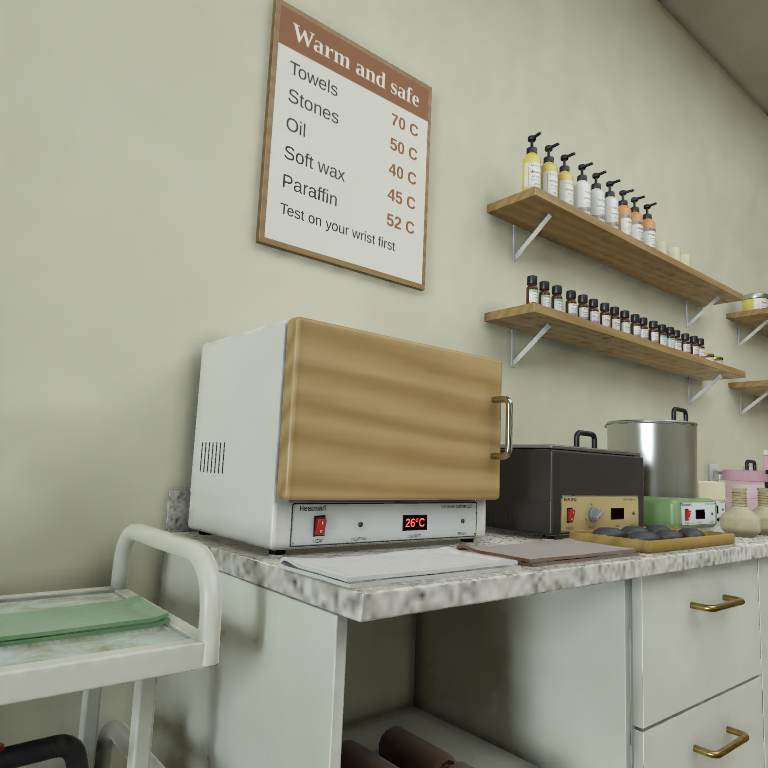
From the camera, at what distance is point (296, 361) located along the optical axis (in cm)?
84.0

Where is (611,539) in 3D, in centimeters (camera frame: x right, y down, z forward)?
(40.4, 27.6, 109.0)

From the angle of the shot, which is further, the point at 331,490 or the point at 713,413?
the point at 713,413

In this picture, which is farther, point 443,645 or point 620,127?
point 620,127

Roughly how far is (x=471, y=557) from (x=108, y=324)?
687 millimetres

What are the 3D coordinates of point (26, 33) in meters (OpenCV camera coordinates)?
(-0.563, -0.552, 0.965)

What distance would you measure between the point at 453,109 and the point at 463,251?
37.5cm

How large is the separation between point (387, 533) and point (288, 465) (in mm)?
227

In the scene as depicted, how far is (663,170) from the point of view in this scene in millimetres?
2353

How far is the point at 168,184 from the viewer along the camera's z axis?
109.4 centimetres

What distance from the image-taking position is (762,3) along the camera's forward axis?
242.0 centimetres

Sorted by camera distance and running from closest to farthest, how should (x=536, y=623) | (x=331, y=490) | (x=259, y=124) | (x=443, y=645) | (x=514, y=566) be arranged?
(x=514, y=566)
(x=331, y=490)
(x=536, y=623)
(x=259, y=124)
(x=443, y=645)

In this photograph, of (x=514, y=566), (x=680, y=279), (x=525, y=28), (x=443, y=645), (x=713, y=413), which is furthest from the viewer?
(x=713, y=413)

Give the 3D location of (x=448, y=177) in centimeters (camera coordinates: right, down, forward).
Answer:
(16.5, -52.8, 156.9)

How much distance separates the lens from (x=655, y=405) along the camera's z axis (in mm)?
2176

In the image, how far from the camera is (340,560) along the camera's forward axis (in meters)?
0.77

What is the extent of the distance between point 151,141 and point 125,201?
12.6 cm

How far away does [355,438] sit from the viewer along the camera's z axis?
2.931ft

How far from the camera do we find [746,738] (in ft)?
3.70

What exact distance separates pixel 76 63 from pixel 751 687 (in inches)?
67.82

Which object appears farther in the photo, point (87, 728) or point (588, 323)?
point (588, 323)

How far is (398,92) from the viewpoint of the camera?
145.7 cm

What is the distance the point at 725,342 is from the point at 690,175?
71.2cm
